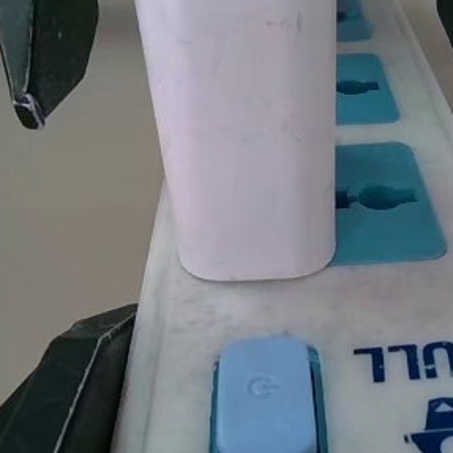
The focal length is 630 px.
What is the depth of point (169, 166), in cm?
8.0
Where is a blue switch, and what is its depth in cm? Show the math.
Position in the image: (264, 408)
Edge pixels: (215, 411), (314, 411)
Span in pixels = 314 - 215 = 99 px
Actual span ≈ 1.1 cm
Distance = focal length · actual span / span in pixels = 630 · 1.1 / 99 = 7.0 cm
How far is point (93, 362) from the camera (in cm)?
7.5
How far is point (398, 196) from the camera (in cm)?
10.2
